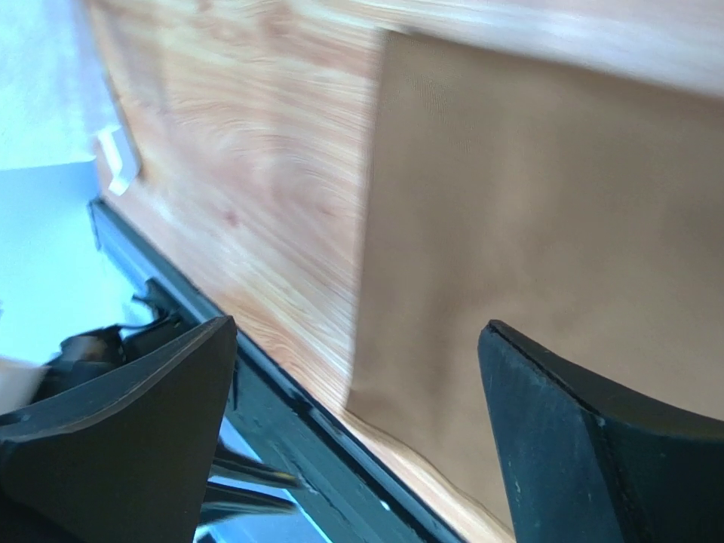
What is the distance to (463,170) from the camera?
0.220 m

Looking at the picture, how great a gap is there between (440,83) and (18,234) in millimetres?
701

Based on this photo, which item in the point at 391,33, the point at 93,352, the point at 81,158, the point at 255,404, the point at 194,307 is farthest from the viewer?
the point at 194,307

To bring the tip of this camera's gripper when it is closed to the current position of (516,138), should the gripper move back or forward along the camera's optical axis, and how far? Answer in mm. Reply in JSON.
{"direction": "forward", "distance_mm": 47}

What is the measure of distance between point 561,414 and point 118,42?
1.672 feet

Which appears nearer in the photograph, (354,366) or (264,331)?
(354,366)

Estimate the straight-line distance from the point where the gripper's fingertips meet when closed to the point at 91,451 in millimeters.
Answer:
88

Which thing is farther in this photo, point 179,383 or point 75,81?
point 75,81

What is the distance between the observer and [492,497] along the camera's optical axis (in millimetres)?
280

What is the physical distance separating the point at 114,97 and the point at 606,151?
1.639ft

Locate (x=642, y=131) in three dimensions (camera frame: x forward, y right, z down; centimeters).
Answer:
(16.2, 9.4, -4.7)

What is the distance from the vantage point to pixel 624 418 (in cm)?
7.1

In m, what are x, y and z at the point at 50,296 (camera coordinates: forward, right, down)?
(0.733, -0.476, 0.039)

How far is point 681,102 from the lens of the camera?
0.152m

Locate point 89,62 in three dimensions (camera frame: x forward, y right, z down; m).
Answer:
(0.431, -0.246, -0.188)

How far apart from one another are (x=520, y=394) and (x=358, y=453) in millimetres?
300

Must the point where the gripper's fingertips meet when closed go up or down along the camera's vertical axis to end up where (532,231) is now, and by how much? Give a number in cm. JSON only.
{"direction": "up", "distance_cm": 3.3}

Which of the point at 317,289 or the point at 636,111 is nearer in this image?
the point at 636,111

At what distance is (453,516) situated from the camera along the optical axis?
1.032 feet

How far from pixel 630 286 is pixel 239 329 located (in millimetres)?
369

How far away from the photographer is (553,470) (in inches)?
3.60

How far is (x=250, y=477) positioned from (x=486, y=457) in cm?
13.0

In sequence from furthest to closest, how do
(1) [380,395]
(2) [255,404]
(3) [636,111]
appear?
(2) [255,404]
(1) [380,395]
(3) [636,111]

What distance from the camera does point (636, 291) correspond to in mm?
182

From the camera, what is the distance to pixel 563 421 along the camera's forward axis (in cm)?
8.6

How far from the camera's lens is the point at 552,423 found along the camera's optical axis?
0.092 meters

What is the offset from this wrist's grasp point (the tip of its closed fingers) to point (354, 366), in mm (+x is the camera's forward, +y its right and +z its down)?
(191, -3, 49)
